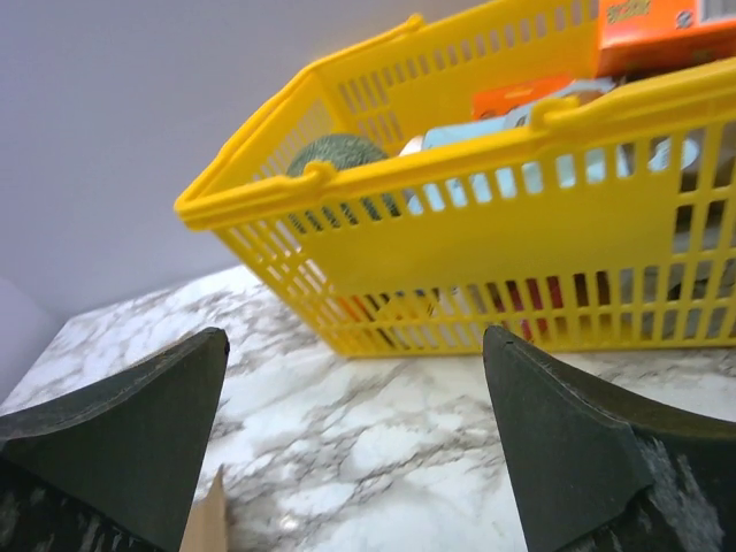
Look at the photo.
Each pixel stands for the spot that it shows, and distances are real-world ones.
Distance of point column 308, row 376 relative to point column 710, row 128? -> Roughly 42.1 centimeters
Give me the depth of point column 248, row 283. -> Roughly 72.4 centimeters
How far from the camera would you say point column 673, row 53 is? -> Roughly 35.1 centimeters
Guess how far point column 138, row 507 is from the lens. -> Roughly 9.3 centimeters
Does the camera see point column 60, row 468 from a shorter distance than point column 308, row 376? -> Yep
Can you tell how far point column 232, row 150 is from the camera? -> Roughly 42.6 centimeters
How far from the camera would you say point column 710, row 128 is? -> Roughly 21.6 centimeters
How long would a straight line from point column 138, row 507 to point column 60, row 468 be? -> Roughly 2.9 centimeters
